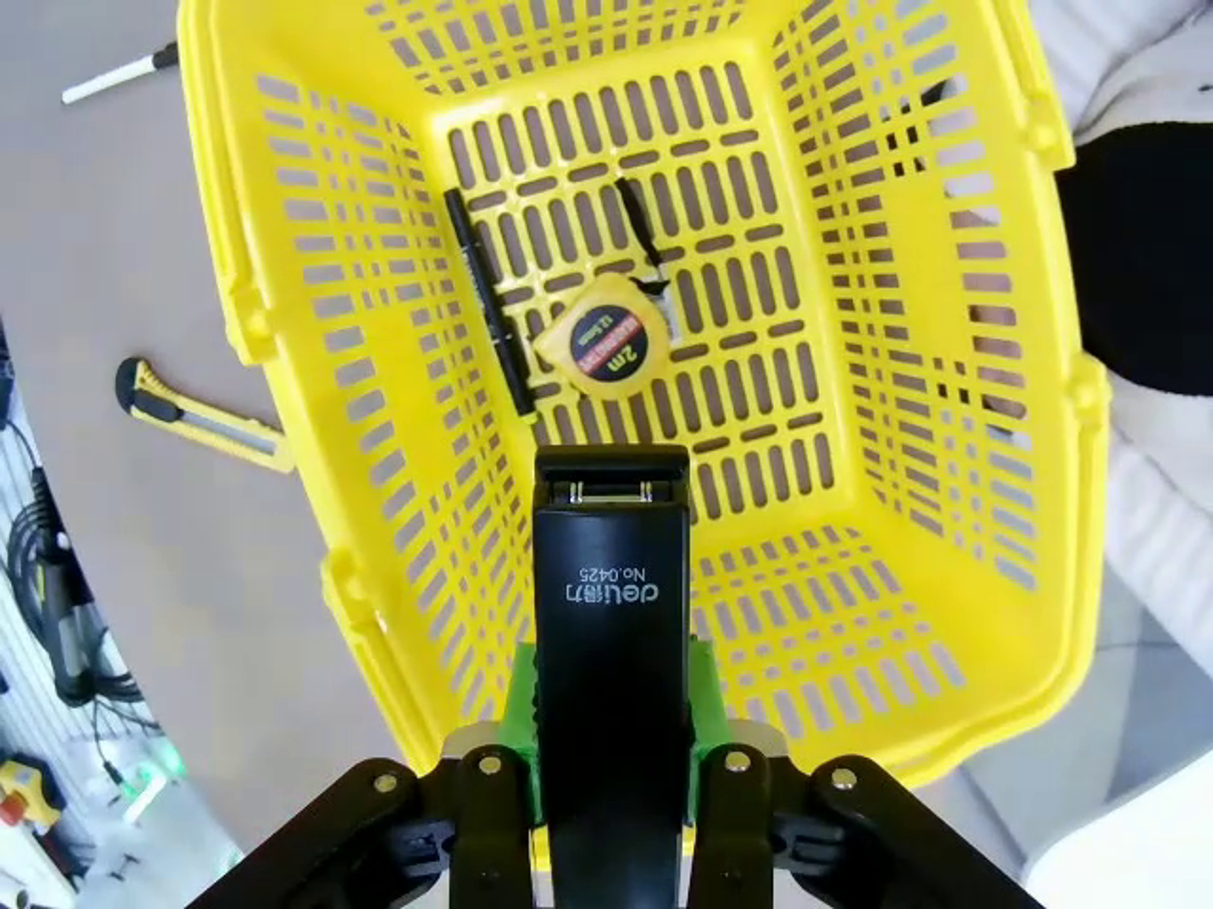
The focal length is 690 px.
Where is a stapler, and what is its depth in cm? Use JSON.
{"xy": [611, 654], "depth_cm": 11.2}
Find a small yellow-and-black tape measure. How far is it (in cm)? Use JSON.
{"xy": [601, 338], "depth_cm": 34.0}
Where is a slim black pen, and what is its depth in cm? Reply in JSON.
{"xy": [489, 298], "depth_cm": 34.4}
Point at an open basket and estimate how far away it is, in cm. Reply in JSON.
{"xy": [910, 379], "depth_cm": 29.5}
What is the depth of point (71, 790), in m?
0.649
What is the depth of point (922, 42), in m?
0.195
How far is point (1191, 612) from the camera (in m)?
0.287
